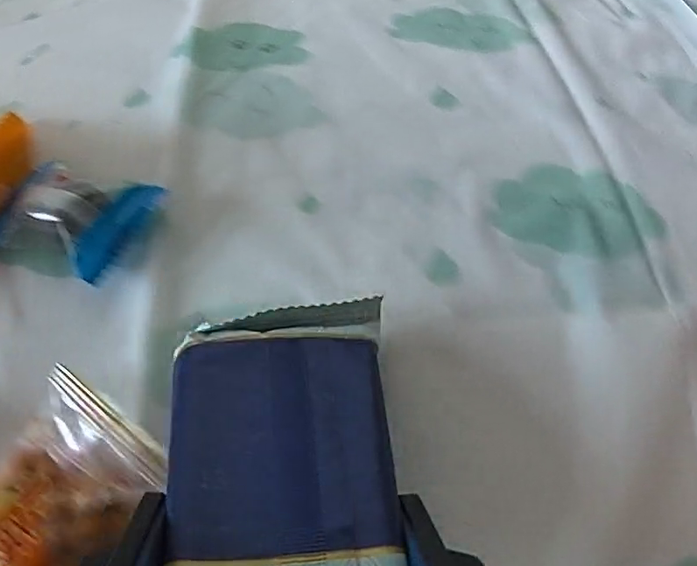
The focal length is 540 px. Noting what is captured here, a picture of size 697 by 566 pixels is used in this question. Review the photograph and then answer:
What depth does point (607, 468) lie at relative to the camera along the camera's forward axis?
13.6 centimetres

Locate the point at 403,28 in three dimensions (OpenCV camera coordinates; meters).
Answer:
(0.030, -0.127, 0.245)

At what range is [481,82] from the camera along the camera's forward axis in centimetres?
22.2

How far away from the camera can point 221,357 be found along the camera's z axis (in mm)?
130

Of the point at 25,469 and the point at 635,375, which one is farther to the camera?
the point at 635,375

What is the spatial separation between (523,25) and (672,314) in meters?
0.17

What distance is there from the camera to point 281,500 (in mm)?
101

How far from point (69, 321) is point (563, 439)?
0.519 ft

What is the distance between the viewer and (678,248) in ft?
0.58

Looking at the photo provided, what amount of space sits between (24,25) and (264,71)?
192 millimetres

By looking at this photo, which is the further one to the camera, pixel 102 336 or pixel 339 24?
pixel 339 24

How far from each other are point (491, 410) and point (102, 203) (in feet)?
0.46

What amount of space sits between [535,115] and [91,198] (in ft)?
0.58

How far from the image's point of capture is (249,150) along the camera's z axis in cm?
19.9

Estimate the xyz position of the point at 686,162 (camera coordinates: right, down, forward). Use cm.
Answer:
(15.3, -5.9, 20.4)

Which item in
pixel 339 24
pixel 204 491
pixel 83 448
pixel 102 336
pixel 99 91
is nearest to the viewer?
pixel 204 491

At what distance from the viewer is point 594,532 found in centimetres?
12.7

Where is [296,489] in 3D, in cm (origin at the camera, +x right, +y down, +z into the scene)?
(-1.0, 4.2, 10.3)

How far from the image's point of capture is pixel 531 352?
0.15m

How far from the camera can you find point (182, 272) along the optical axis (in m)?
0.17

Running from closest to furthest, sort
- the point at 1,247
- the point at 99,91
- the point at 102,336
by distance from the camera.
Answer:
the point at 102,336
the point at 1,247
the point at 99,91

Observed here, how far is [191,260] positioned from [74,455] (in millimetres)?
73

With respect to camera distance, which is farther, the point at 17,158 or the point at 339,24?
the point at 339,24
